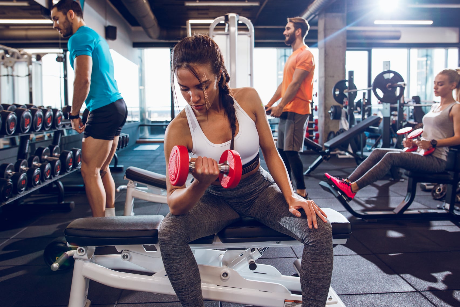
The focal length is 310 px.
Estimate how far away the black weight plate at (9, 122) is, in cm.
199.7
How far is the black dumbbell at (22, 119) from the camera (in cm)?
217.4
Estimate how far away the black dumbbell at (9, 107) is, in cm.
235.4
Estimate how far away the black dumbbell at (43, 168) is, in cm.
239.1
